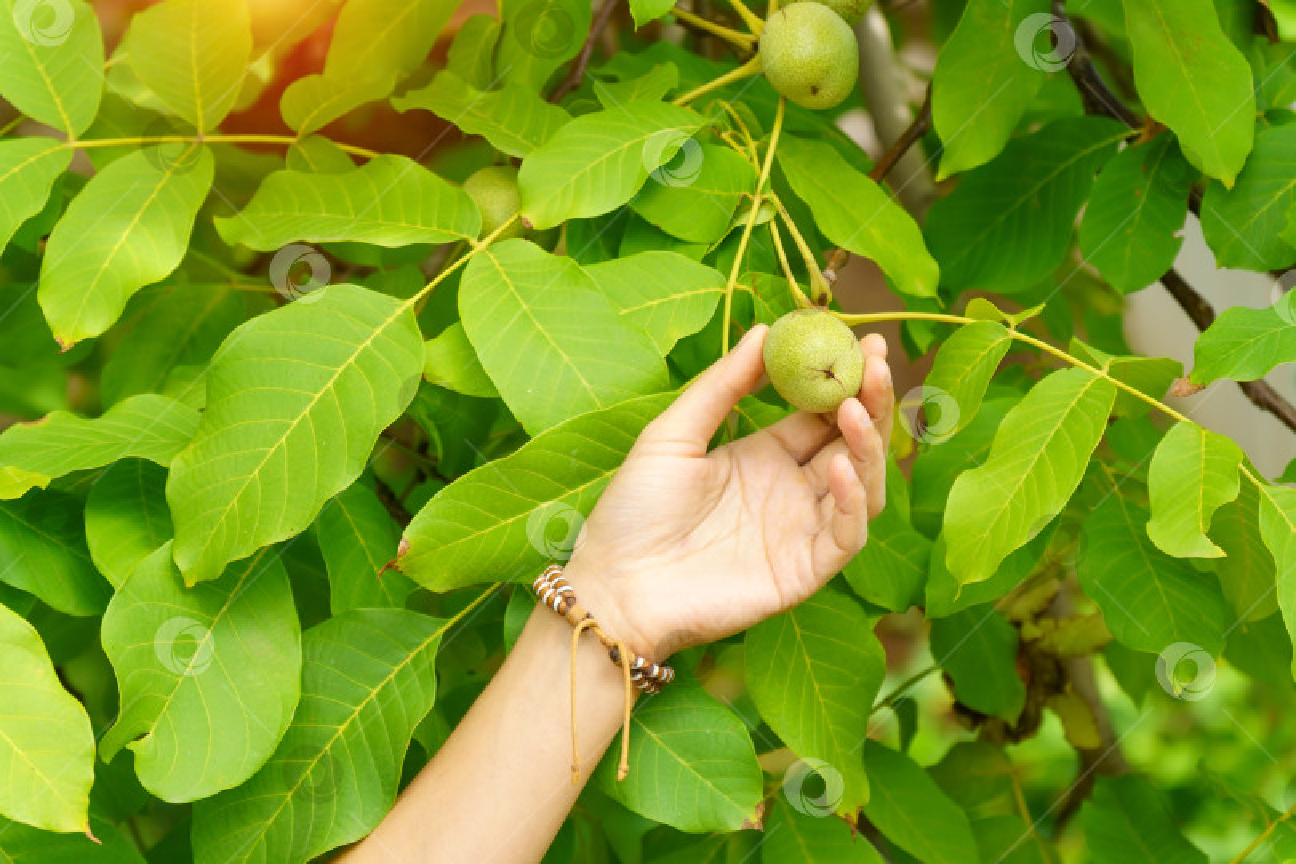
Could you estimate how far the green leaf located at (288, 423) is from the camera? ~0.778 meters
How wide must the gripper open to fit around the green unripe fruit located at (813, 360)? ~0.046 meters
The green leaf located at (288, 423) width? ~0.084 meters
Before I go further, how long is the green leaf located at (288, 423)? ~0.154 meters
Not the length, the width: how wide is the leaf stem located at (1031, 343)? ~0.003 meters
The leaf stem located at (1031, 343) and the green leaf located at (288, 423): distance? ~0.350 meters
